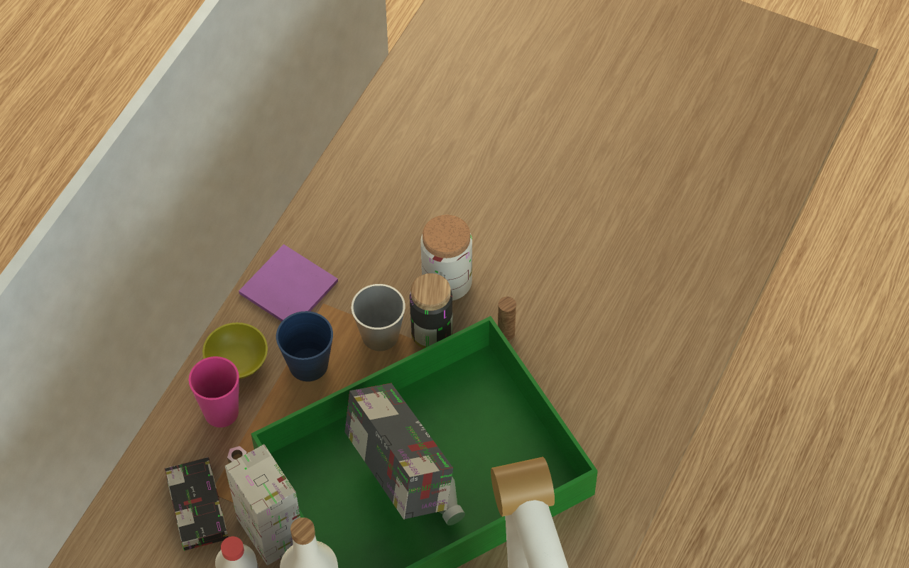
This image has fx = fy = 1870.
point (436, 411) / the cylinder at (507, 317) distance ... 0.18 meters
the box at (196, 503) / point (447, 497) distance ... 0.38 meters
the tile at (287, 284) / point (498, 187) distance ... 0.38 meters
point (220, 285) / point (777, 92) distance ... 1.09 meters
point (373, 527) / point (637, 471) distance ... 0.39 meters
